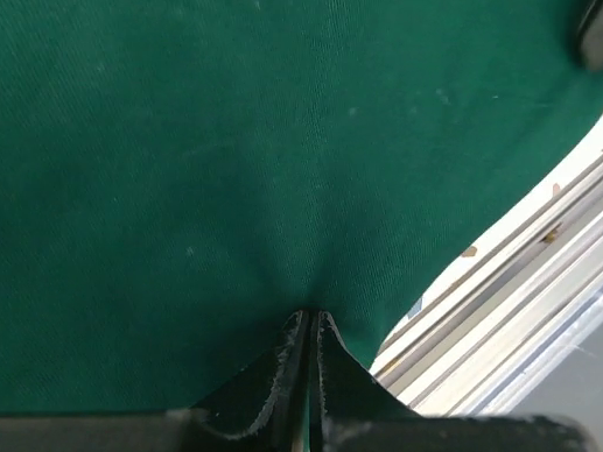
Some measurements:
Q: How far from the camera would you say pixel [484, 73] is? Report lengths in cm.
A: Roughly 14.6cm.
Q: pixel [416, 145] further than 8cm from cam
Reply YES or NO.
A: YES
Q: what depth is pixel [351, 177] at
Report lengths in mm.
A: About 137mm from the camera.
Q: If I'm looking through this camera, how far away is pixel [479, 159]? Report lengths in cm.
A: Roughly 15.2cm.
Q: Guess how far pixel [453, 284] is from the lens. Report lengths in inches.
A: The camera is 9.7in from pixel [453, 284].
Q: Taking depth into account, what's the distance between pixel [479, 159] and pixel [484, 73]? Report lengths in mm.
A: roughly 28mm
